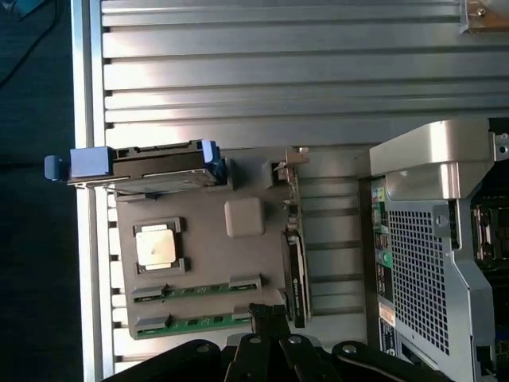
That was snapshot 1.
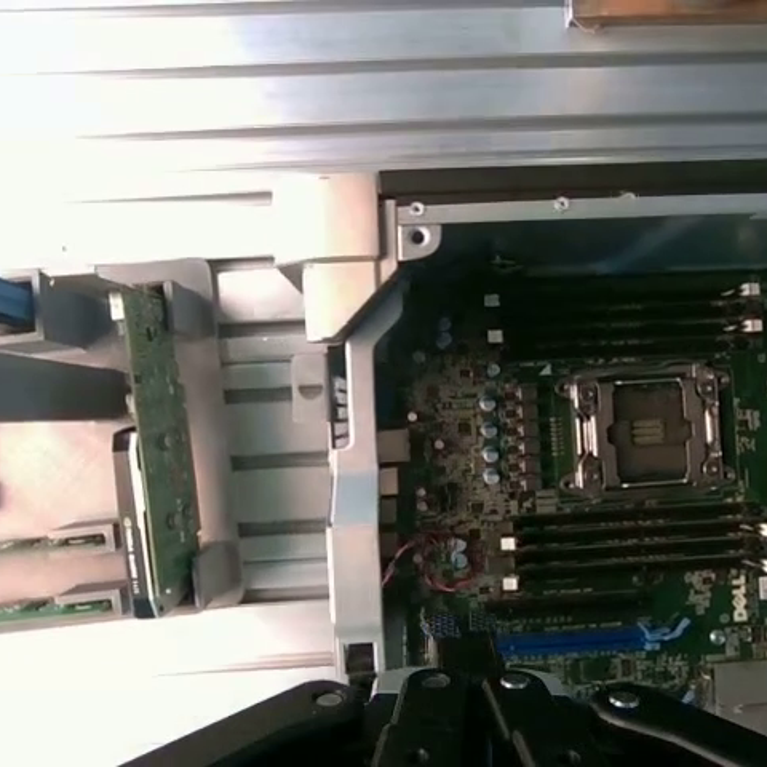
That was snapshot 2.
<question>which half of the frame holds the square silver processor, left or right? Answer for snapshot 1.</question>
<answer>Left.</answer>
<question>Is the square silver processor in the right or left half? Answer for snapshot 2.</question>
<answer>Right.</answer>
